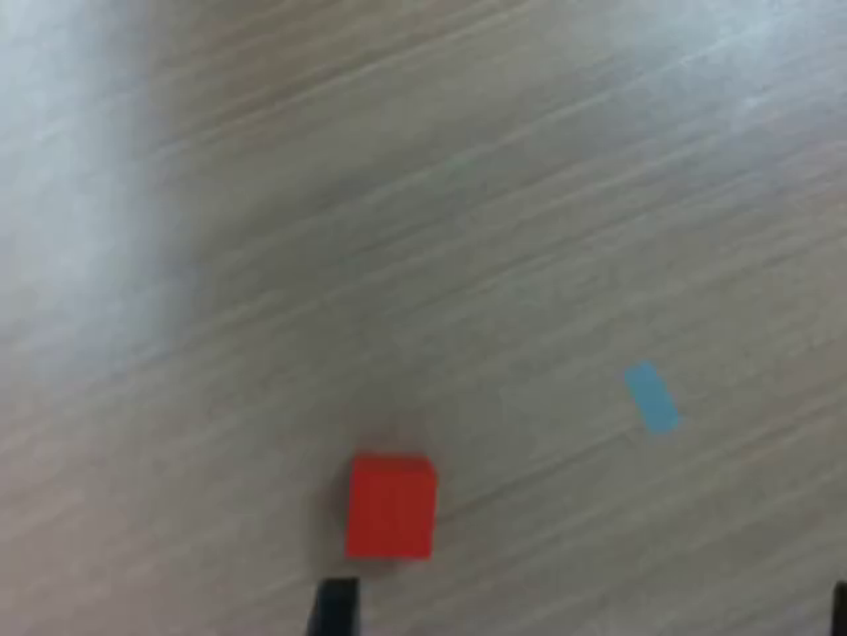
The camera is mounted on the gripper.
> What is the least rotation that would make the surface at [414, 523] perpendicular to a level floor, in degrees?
85
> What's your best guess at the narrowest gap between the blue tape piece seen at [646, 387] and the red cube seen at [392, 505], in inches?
3
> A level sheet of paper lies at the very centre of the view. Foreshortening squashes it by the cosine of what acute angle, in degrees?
4
